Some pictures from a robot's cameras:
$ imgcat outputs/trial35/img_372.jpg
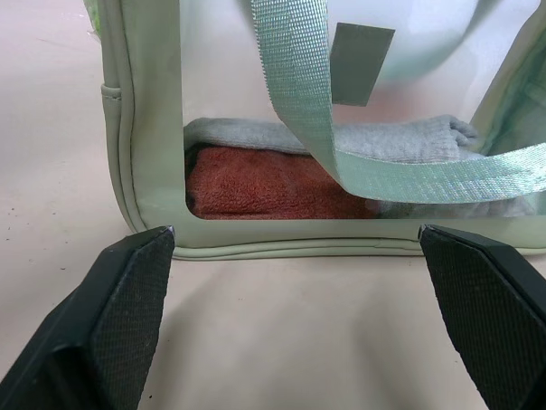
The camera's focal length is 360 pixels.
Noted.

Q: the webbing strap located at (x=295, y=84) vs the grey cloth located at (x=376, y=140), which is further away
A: grey cloth
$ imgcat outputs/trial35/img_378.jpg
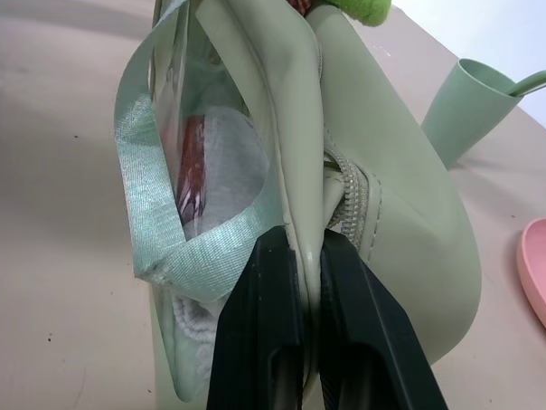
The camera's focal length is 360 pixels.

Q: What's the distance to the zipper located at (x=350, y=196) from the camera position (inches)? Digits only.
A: 3.8
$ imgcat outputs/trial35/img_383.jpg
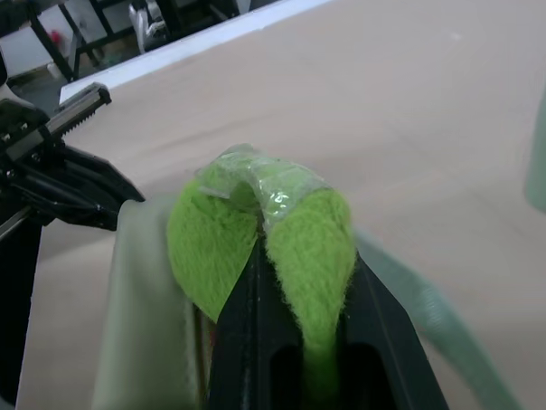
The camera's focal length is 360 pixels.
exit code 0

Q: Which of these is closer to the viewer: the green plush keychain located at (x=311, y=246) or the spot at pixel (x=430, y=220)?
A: green plush keychain located at (x=311, y=246)
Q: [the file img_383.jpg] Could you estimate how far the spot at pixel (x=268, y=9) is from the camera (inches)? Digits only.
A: 28.6
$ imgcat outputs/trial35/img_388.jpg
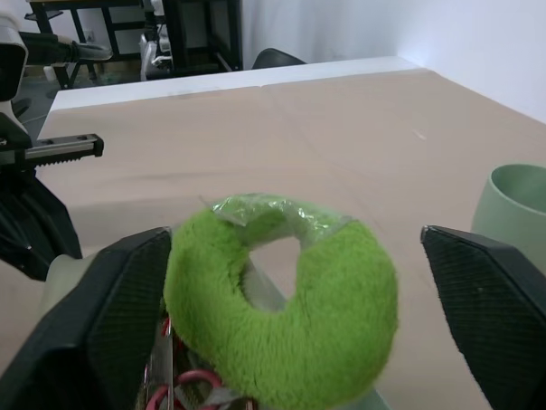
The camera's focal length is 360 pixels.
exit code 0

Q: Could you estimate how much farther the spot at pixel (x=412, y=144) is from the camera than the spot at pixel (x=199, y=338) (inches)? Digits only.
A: 16.2
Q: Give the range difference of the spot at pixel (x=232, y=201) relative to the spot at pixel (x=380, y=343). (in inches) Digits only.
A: 0.8
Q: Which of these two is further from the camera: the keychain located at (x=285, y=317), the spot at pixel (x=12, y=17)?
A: spot at pixel (x=12, y=17)
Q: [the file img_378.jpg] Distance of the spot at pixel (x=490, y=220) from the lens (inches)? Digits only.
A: 14.0
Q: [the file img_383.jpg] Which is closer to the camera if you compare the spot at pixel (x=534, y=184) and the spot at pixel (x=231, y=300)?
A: spot at pixel (x=231, y=300)
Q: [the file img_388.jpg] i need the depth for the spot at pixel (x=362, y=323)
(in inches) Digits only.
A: 3.5
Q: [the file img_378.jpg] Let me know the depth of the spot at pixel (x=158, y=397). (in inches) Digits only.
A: 6.8
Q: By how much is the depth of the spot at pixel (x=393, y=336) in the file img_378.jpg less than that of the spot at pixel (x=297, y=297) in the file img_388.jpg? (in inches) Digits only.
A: 1.1
